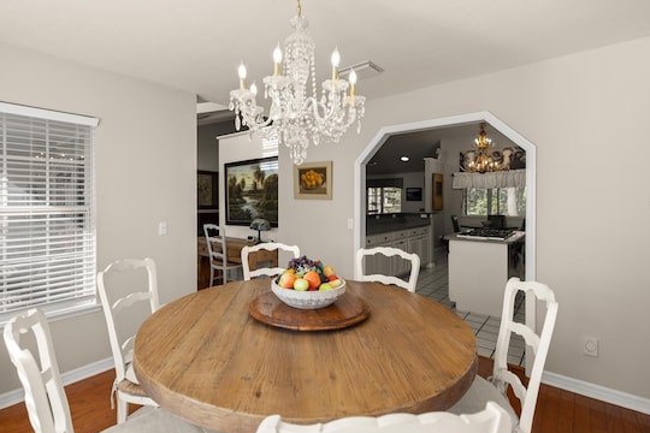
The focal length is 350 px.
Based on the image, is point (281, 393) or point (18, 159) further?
point (18, 159)

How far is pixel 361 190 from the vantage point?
370 cm

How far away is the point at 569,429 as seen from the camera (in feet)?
7.33

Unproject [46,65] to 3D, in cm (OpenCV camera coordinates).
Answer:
(-199, -108, 234)

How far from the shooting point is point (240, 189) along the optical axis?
5.73 meters

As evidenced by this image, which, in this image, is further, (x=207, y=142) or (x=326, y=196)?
(x=207, y=142)

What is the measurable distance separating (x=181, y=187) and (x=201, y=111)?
255 centimetres

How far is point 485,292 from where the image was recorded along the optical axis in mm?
4245

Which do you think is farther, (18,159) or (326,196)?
(326,196)

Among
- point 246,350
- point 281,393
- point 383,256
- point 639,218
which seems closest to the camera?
point 281,393

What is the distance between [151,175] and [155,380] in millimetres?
2391

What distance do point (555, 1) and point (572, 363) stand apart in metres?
2.41

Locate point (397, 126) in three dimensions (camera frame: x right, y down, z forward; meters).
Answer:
(0.70, -0.88, 3.42)

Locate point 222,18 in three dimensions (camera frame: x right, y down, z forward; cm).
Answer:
(-59, -113, 192)

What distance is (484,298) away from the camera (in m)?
4.24

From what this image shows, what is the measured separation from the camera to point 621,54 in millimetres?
2390

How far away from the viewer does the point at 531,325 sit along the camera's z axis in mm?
1864

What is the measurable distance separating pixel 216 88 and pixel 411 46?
1.79 metres

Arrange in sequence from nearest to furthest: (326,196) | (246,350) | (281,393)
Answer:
(281,393), (246,350), (326,196)

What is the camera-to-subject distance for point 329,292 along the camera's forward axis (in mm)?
1590

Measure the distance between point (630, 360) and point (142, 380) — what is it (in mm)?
2988

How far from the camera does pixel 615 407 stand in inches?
97.9

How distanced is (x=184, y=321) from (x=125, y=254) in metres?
1.71
